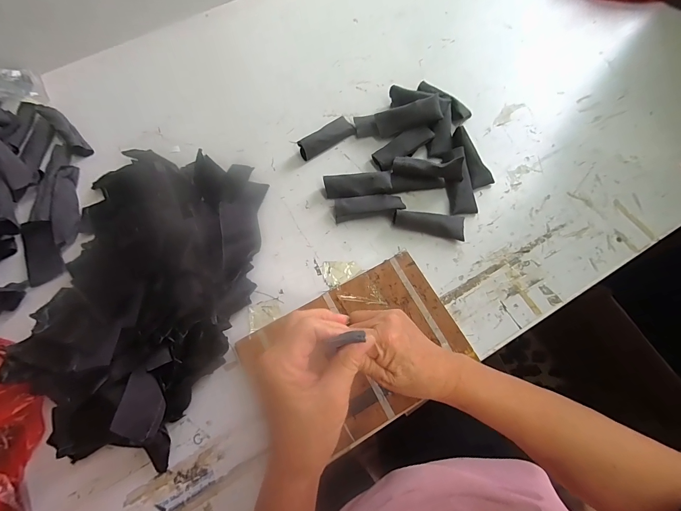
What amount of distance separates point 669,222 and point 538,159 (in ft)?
0.69

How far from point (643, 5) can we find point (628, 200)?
0.47 metres

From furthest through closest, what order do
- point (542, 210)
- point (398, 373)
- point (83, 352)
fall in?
point (542, 210) → point (83, 352) → point (398, 373)

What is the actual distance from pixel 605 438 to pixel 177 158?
2.150 feet

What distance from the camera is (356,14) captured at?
0.68 metres

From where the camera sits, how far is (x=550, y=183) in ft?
1.68

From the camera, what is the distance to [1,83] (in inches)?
22.58

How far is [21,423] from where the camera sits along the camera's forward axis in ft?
1.28

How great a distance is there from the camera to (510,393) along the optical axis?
0.28 meters

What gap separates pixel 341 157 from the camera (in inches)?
21.30

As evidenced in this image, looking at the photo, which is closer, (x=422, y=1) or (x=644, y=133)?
(x=644, y=133)

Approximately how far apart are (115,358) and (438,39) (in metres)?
0.77

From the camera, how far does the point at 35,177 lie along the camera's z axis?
516mm

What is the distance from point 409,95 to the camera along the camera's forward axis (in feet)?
1.75

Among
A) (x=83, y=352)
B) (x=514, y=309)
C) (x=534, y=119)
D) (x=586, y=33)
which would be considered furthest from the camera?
(x=586, y=33)

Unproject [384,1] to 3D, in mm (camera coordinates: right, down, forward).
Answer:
(96, -555, 688)

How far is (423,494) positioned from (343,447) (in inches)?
3.96

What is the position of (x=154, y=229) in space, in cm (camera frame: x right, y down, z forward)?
(-24.6, -3.5, 41.8)

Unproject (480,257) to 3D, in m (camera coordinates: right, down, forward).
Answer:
(0.209, 0.003, 0.472)

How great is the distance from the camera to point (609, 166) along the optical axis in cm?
51.3

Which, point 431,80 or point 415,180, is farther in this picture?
point 431,80

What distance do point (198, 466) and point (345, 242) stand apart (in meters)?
0.35

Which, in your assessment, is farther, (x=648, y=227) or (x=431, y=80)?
(x=431, y=80)
